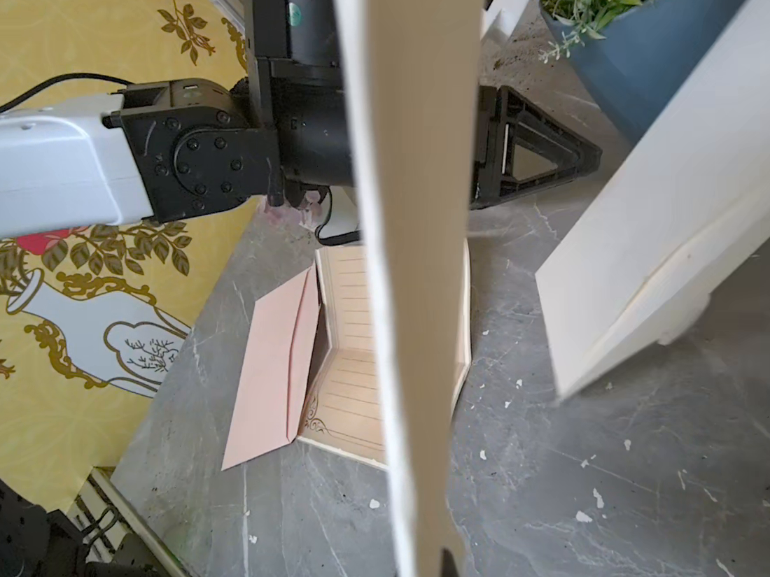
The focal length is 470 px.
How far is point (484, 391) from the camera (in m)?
0.362
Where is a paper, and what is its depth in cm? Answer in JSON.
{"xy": [273, 378], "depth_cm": 52.8}
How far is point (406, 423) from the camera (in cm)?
6.2
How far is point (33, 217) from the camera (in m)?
0.246
